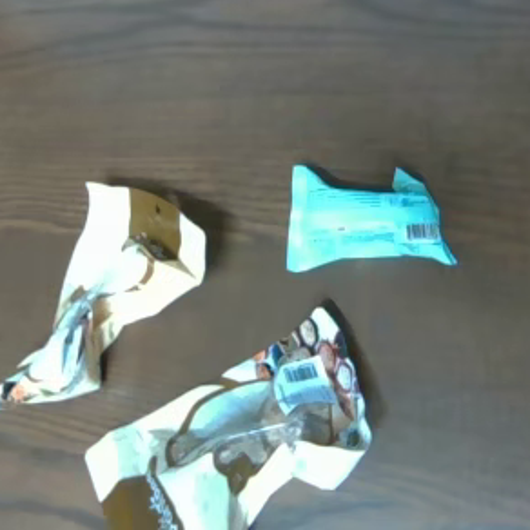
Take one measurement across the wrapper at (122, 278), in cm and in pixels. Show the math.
Physical span ≈ 17.8 cm
Edge pixels: (67, 398), (160, 199)
Span in pixels = √((160 − 67)² + (398 − 199)²) = 220 px
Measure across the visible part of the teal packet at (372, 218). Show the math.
Physical span ≈ 11.0 cm
Edge pixels: (291, 218), (438, 218)
Span in pixels = 438 − 291 = 147 px
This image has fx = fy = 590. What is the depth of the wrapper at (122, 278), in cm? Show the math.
Distance = focal length × physical span / span in pixels = 590 × 17.8 / 220 = 47.7 cm
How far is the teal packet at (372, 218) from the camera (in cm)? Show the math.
Distance = focal length × physical span / span in pixels = 590 × 11.0 / 147 = 44.1 cm
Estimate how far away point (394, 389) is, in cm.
42.5
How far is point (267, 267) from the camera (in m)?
0.49
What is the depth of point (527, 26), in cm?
50.1
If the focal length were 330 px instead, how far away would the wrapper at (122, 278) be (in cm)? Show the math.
Distance = focal length × physical span / span in pixels = 330 × 17.8 / 220 = 26.7 cm
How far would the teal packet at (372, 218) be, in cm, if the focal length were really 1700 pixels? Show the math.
Distance = focal length × physical span / span in pixels = 1700 × 11.0 / 147 = 127.2 cm
